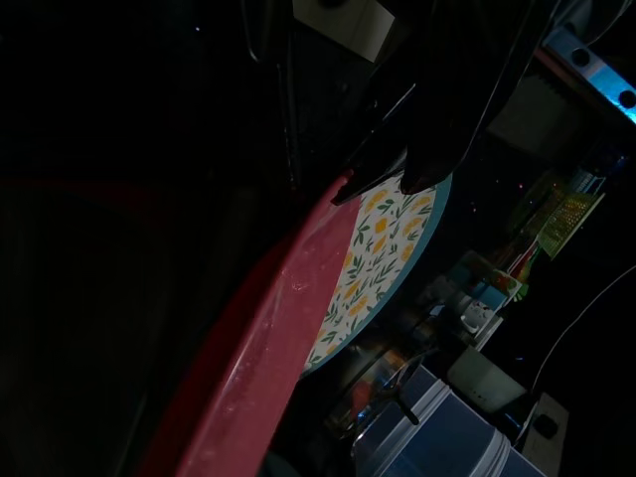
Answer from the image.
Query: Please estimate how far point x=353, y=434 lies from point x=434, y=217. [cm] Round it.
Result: 28cm
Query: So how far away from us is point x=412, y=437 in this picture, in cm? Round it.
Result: 51cm
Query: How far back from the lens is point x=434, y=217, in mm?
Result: 352mm
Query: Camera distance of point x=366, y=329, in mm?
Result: 464mm
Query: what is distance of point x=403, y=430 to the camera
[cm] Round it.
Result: 50cm
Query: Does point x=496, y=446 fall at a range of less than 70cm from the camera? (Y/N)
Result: Y
